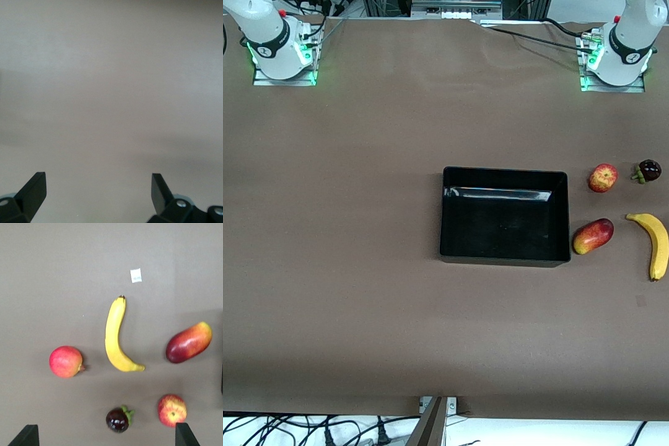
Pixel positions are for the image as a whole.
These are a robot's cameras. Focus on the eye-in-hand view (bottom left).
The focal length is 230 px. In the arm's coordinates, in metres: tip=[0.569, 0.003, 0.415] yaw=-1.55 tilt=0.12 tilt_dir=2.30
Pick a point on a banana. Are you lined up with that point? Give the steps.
Banana: pixel (112, 336)
Spot straight below the gripper: (134, 338)
Gap right in the image: about -0.050 m
Gap up in the image: about 0.010 m
Image right, in the arm's axes = (cos(yaw), sin(yaw)) = (cos(-1.55), sin(-1.55)) = (0.021, -1.000)
Image up, in the arm's axes = (-sin(yaw), cos(yaw)) = (1.000, 0.021)
Move = gap right * image right + gap up * image up = -0.050 * (0.021, -1.000) + 0.010 * (1.000, 0.021) = (0.009, 0.050) m
New position = tip + move = (0.569, 0.003) + (0.009, 0.050) = (0.578, 0.053) m
Length of the move = sqrt(0.009^2 + 0.050^2) = 0.051 m
Lined up (within 0.02 m)? 0.051 >= 0.02, so no
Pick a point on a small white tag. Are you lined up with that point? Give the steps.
Small white tag: pixel (135, 275)
Spot straight below the gripper: (134, 338)
Gap right in the image: about 0.005 m
Gap up in the image: about 0.153 m
Image right, in the arm's axes = (cos(yaw), sin(yaw)) = (cos(-1.55), sin(-1.55)) = (0.021, -1.000)
Image up, in the arm's axes = (-sin(yaw), cos(yaw)) = (1.000, 0.021)
Move = gap right * image right + gap up * image up = 0.005 * (0.021, -1.000) + 0.153 * (1.000, 0.021) = (0.153, -0.002) m
New position = tip + move = (0.569, 0.003) + (0.153, -0.002) = (0.722, 0.001) m
Length of the move = sqrt(0.153^2 + (-0.002)^2) = 0.153 m
Lined up (within 0.02 m)? 0.153 >= 0.02, so no
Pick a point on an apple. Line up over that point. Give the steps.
Apple: pixel (171, 409)
Spot straight below the gripper: (134, 338)
Gap right in the image: about 0.088 m
Gap up in the image: about -0.159 m
Image right, in the arm's axes = (cos(yaw), sin(yaw)) = (cos(-1.55), sin(-1.55)) = (0.021, -1.000)
Image up, in the arm's axes = (-sin(yaw), cos(yaw)) = (1.000, 0.021)
Move = gap right * image right + gap up * image up = 0.088 * (0.021, -1.000) + (-0.159) * (1.000, 0.021) = (-0.157, -0.091) m
New position = tip + move = (0.569, 0.003) + (-0.157, -0.091) = (0.412, -0.088) m
Length of the move = sqrt((-0.157)^2 + (-0.091)^2) = 0.181 m
Lined up already (within 0.02 m)? 0.181 >= 0.02, so no
